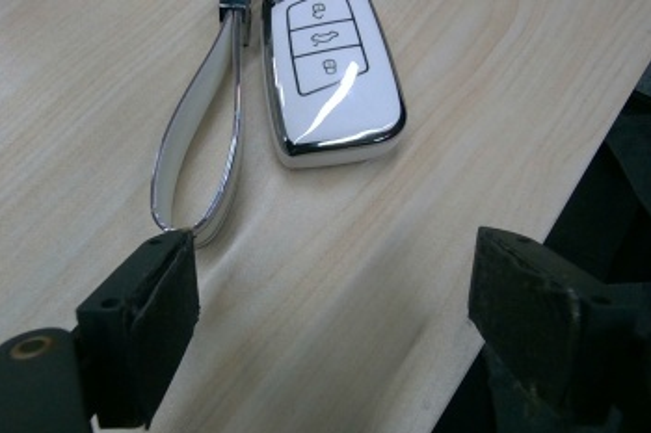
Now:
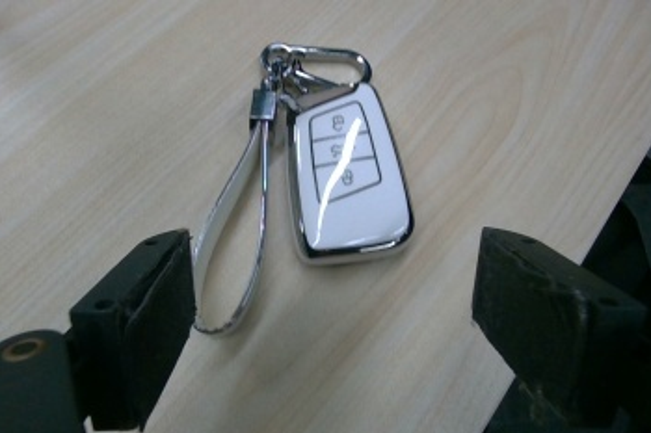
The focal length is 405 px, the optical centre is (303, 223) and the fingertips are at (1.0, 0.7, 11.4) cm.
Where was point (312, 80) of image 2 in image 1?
out of view
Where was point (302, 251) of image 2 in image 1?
[282, 150]
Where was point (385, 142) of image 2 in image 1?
[372, 29]
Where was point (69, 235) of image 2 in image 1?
[21, 146]
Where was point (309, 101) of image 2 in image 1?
out of view
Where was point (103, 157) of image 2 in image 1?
[57, 62]
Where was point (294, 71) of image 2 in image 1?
out of view
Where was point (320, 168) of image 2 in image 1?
[300, 58]
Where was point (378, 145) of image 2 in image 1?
[364, 33]
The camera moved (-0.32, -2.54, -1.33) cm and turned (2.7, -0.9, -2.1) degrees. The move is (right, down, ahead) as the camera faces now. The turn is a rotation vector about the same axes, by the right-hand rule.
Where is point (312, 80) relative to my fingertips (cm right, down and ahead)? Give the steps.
In image 1: out of view, so can't triangulate
Depth ≈ 16.4 cm
Right of the camera = (x − centre x) × depth / focal length = (312 − 303) × 16.4 / 405 = 0.4 cm
Down from the camera = (y − centre y) × depth / focal length = (80 − 223) × 16.4 / 405 = -5.8 cm
From the fingertips = (right, down, depth) − fingertips = (0.4, -5.8, 16.4) − (1.0, 0.7, 11.4) = (-0.6, -6.5, 5.0) cm
Would the fingertips close on that exact spot? no
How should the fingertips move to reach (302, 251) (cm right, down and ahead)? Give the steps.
In image 1: (282, 150)
Lens distortion: small
With the camera's turn undone = (282, 150) rotated by (-2.7, 0.9, 2.1) degrees = (291, 169)
Parallax in y = 169 − 251 = -82 px
Pixels from centre = 169 − 223 = -54 px
Depth = (focal length × move down − pixels from centre × move ahead) / parallax = (405 × (-2.54) − (-54) × (-1.33)) / (-82) = (-1028.7 − 71.82) / (-82) = -1100.52 / (-82) = 13.4 cm
Right of the camera = (x − centre x) × depth / focal length = (302 − 303) × 13.4 / 405 = 0.0 cm
Down from the camera = (y − centre y) × depth / focal length = (251 − 223) × 13.4 / 405 = 0.9 cm
From the fingertips = (right, down, depth) − fingertips = (0.0, 0.9, 13.4) − (1.0, 0.7, 11.4) = (-1.0, 0.2, 2.0) cm
Would the fingertips close on that exact spot? no
